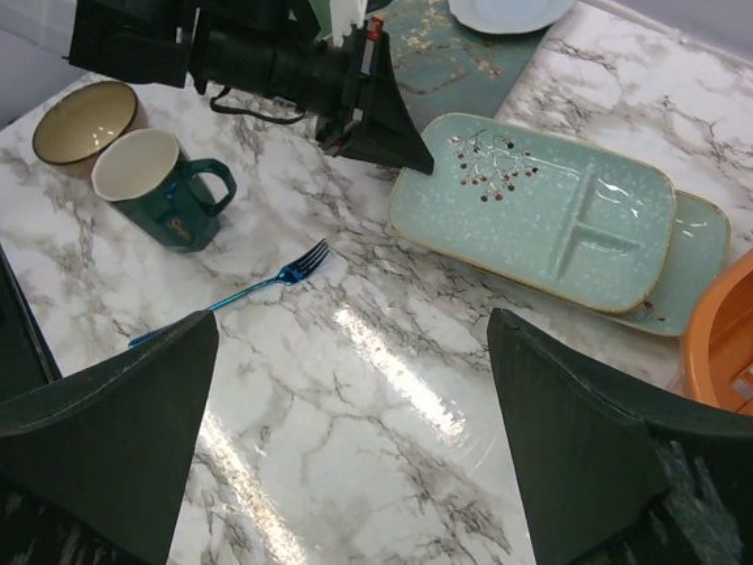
### Seen from the wrist camera, if a straight sideways move brings the gripper against the dark mug, which side of the dark mug, left or right, gets touched?
right

### Pulling the dark mug toward the side edge of the photo it's farthest from: right or left?
right

### Hit the plate at column 567, row 218 sideways toward the farthest side edge of the frame. Which way is that, right or left?
left

